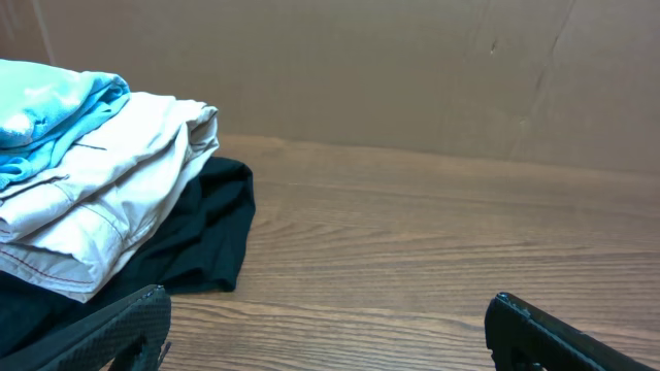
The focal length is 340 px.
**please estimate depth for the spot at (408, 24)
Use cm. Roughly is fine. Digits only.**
53

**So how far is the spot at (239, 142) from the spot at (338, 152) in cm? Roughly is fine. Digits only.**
17

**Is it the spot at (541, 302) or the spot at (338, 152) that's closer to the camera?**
spot at (541, 302)

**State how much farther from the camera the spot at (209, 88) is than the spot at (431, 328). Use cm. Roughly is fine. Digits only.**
28

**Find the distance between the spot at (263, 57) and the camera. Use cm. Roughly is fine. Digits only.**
55

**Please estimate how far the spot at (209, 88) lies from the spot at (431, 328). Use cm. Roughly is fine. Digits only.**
51

